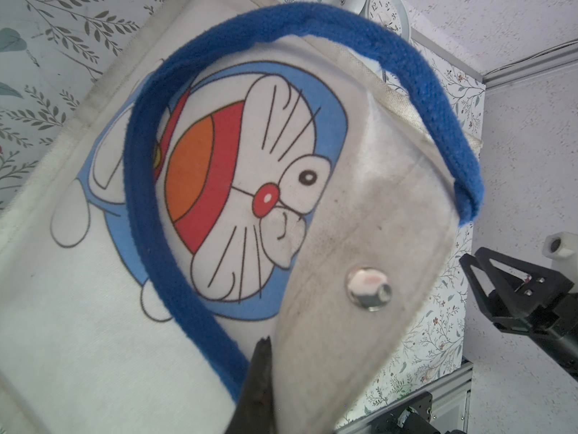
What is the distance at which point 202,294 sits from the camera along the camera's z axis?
12.5 centimetres

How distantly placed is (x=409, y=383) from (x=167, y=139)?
66.8 centimetres

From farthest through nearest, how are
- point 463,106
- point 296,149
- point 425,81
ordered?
1. point 463,106
2. point 296,149
3. point 425,81

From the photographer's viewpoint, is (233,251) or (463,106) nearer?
(233,251)

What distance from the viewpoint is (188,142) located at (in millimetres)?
140

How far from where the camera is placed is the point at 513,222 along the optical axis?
64.2cm

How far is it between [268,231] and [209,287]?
0.04 meters

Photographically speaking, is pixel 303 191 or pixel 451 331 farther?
pixel 451 331

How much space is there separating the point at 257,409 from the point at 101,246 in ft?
0.43

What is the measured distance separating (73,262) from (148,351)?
0.07 meters

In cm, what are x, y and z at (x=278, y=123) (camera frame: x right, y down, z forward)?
(-0.6, -4.5, 12.5)

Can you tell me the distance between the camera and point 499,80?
63.9cm

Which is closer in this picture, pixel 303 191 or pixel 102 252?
pixel 303 191

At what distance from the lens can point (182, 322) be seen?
0.392 ft

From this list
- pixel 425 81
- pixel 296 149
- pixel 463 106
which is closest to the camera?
pixel 425 81

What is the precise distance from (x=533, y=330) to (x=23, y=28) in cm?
58.9

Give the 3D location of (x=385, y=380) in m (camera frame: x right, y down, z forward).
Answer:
(0.201, 0.319, 0.512)

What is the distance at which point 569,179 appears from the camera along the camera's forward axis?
564 millimetres

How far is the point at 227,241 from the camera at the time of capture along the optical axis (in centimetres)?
12.6

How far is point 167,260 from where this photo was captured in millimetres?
128

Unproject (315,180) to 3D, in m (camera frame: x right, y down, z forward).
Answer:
(0.012, -0.016, 0.113)

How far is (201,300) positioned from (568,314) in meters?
0.38

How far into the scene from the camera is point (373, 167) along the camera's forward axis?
3.76 inches
